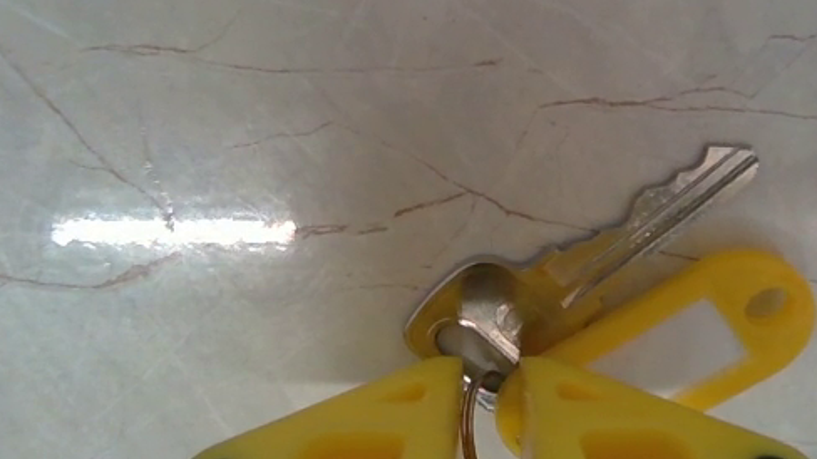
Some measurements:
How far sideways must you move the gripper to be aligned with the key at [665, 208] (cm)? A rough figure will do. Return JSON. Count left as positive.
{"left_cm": -2}
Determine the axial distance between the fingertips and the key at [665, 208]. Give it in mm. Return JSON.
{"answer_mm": 7}
